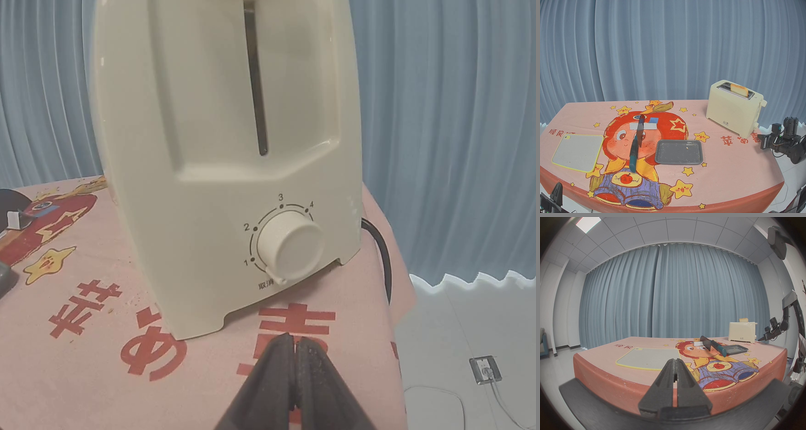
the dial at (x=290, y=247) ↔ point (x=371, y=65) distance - 82.6 centimeters
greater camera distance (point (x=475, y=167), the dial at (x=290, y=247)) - Point (x=475, y=167)
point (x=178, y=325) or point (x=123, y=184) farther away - Point (x=178, y=325)
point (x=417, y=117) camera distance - 70.3 centimeters
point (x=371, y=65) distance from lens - 66.2 centimeters
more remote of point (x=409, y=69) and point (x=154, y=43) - Point (x=409, y=69)
